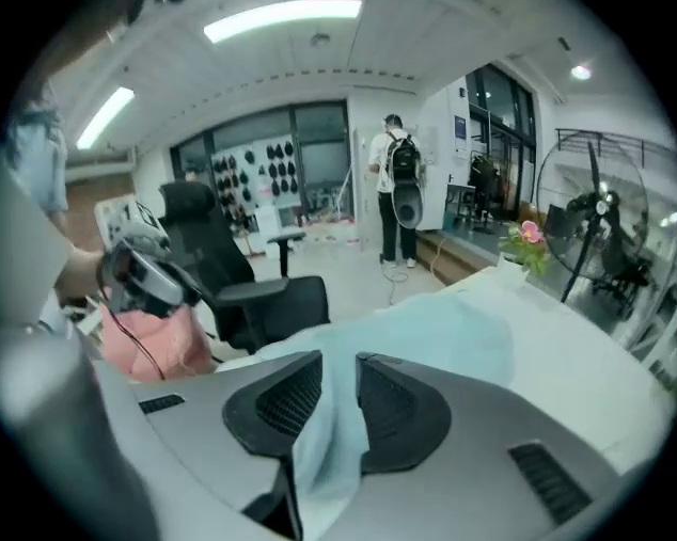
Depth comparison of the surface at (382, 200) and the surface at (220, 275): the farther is the surface at (382, 200).
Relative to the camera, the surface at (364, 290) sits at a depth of 163 cm.
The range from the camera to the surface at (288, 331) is 65 cm.
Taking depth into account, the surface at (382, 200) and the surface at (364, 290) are 104 cm apart.
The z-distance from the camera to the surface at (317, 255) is 256 cm.
